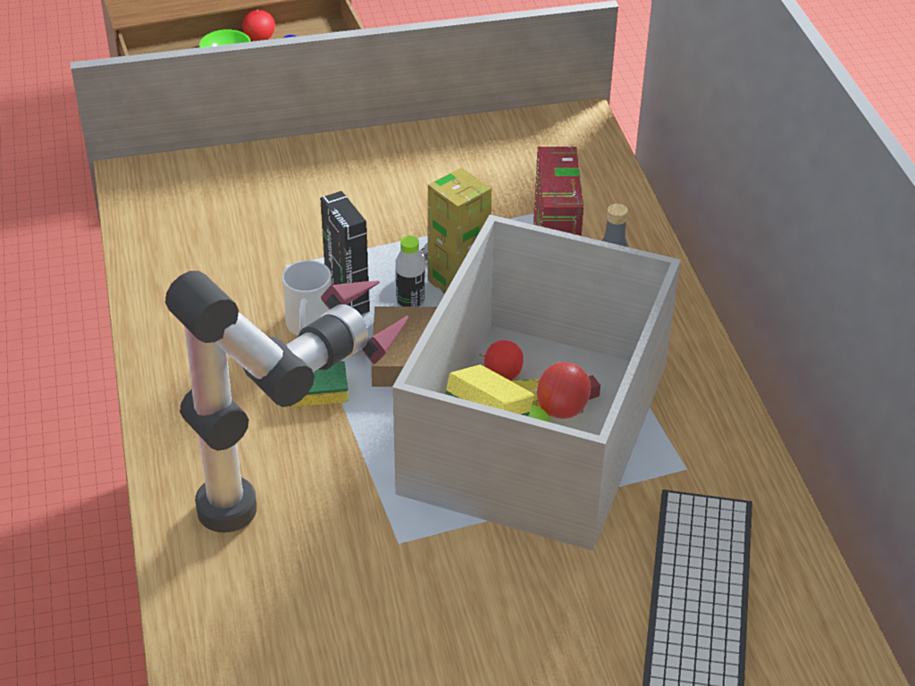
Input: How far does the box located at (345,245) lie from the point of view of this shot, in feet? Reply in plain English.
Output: Close to 8.1 feet.
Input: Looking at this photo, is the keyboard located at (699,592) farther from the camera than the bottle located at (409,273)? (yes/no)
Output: No.
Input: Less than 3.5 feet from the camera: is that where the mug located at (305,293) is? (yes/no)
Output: No.
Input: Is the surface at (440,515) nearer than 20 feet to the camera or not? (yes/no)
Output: Yes.
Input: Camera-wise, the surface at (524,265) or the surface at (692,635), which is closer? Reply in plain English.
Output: Pretty sure it's the surface at (692,635).
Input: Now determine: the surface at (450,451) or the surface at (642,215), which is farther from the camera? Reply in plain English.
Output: That's the surface at (642,215).
